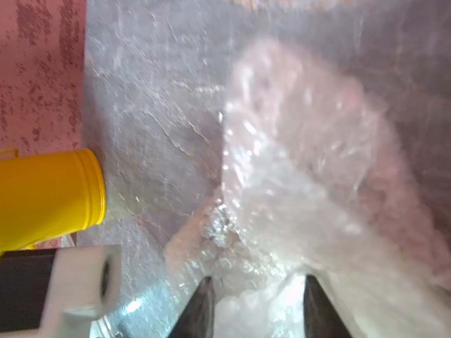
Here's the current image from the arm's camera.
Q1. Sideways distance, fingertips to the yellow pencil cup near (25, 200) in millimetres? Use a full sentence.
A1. The left-right offset of the yellow pencil cup near (25, 200) with respect to the end effector is 233 mm left.

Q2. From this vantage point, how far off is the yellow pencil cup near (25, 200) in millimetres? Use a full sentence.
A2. Relative to the camera, the yellow pencil cup near (25, 200) sits at a depth of 260 mm.

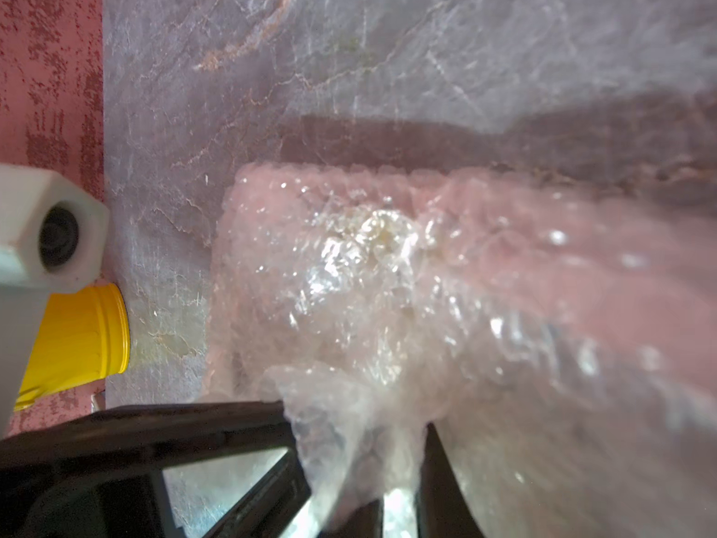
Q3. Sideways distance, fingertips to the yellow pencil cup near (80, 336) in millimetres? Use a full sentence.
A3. The left-right offset of the yellow pencil cup near (80, 336) with respect to the end effector is 296 mm left.

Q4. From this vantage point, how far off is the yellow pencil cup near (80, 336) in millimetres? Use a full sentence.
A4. Relative to the camera, the yellow pencil cup near (80, 336) sits at a depth of 289 mm.

